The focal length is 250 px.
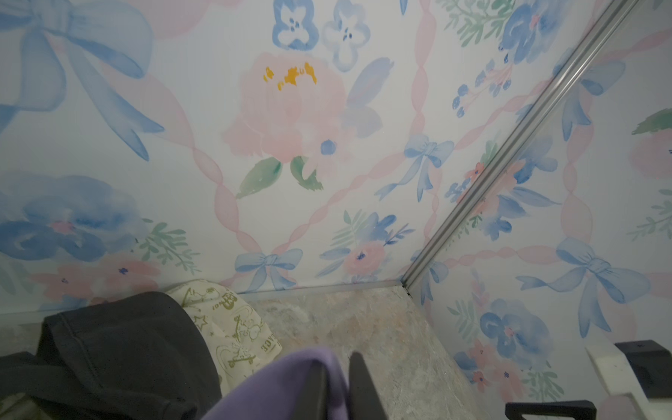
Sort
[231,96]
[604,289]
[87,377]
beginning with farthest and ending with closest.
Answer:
1. [604,289]
2. [231,96]
3. [87,377]

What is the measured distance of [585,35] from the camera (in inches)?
20.98

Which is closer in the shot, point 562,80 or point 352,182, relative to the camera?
point 352,182

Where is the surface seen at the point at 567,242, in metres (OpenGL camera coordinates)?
(0.511, -0.068, -0.544)

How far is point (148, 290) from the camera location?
440 millimetres

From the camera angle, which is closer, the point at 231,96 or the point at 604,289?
the point at 231,96

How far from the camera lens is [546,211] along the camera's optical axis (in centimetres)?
58.0

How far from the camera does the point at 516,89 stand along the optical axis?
0.553 metres

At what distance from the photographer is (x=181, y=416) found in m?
0.254

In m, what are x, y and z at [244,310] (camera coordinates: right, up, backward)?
(-0.169, -0.176, -0.465)

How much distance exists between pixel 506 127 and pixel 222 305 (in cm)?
72.5

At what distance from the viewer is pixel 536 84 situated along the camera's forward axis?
56.5cm

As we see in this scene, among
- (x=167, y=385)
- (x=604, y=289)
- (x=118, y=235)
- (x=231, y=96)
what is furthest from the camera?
(x=604, y=289)

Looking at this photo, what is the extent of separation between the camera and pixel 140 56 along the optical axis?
0.278 metres

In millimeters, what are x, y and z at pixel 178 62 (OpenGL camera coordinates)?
(-178, 156, -294)

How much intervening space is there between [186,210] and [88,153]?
0.126 metres

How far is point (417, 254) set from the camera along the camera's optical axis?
806mm

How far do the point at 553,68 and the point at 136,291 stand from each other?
3.045 feet

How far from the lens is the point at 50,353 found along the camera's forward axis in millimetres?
287

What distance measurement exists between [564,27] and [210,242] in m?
0.776

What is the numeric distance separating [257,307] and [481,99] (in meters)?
0.619

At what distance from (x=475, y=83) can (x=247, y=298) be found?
2.010 feet
